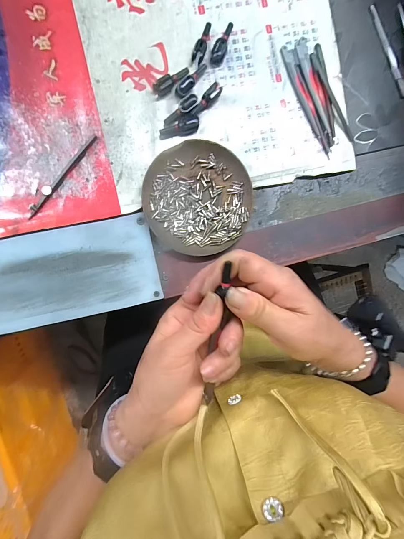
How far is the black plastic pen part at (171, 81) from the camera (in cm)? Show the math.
Opposite edges: (154, 94), (188, 68)
Actual size ≈ 4.5 cm
Size in pixels = sqrt((188 - 154)^2 + (94 - 68)^2) = 43 px
Focal length ≈ 280 px
Distance = focal length * actual size / size in pixels = 280 * 4.5 / 43 = 29.3 cm
